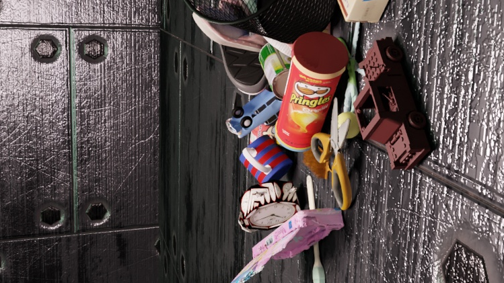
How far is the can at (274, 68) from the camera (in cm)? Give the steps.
Opposite edges: (263, 46), (282, 97)
True span across the view ≈ 10.2 cm
Span in the image = √((282 - 263)² + (97 - 46)²) = 54 px
Focal length ≈ 620 px
Depth = focal length × true span / span in the image = 620 × 10.2 / 54 = 117.1 cm
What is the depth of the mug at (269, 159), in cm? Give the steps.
Opposite edges: (251, 143), (281, 177)
True span across the view ≈ 8.9 cm
Span in the image = √((281 - 251)² + (177 - 143)²) = 45 px
Depth = focal length × true span / span in the image = 620 × 8.9 / 45 = 122.6 cm
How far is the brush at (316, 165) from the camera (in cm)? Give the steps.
Opposite edges: (302, 156), (329, 171)
True span across the view ≈ 5.2 cm
Span in the image = √((329 - 302)² + (171 - 156)²) = 31 px
Depth = focal length × true span / span in the image = 620 × 5.2 / 31 = 104.0 cm
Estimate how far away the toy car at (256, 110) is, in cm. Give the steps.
Opposite edges: (228, 130), (276, 97)
True span across the view ≈ 11.3 cm
Span in the image = √((276 - 228)² + (130 - 97)²) = 58 px
Depth = focal length × true span / span in the image = 620 × 11.3 / 58 = 120.8 cm
